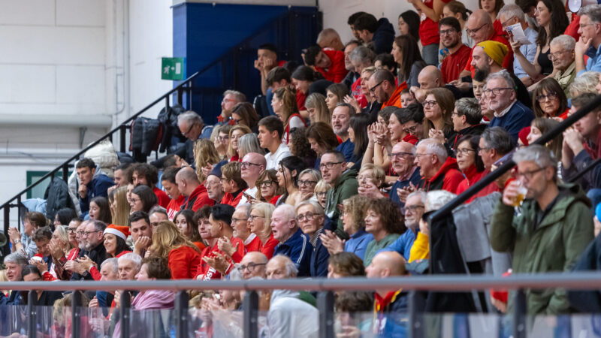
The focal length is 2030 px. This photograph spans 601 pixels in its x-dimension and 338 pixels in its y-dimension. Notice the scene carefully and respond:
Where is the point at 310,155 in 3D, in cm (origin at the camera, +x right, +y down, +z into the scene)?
(8, -11, 1687)

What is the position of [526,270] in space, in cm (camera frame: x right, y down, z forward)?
(96, 43, 858)

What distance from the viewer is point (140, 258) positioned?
46.8 feet

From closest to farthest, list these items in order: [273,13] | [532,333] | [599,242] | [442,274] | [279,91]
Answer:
[532,333], [599,242], [442,274], [279,91], [273,13]

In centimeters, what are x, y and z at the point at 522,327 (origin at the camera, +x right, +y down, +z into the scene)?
(68, 48, 618)

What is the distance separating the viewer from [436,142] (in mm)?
13055

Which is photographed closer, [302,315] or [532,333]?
[532,333]

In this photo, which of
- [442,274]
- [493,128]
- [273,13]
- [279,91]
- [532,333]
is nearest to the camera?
[532,333]

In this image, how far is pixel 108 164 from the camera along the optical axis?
23.5 metres

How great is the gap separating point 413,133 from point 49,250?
6.23 m

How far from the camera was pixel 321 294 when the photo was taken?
745cm

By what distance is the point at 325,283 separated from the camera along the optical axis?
7.34 m

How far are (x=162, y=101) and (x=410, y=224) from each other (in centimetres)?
1736

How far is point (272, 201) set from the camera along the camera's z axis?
15789 millimetres

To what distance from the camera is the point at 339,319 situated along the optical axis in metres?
7.34

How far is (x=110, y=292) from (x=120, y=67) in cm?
2172

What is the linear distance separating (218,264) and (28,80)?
62.9ft

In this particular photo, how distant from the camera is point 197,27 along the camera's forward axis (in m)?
26.8

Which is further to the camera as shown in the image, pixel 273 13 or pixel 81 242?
pixel 273 13

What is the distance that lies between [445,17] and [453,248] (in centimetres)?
880

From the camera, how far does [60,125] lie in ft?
105

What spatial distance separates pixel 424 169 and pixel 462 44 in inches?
201

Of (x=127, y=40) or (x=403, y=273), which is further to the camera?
(x=127, y=40)
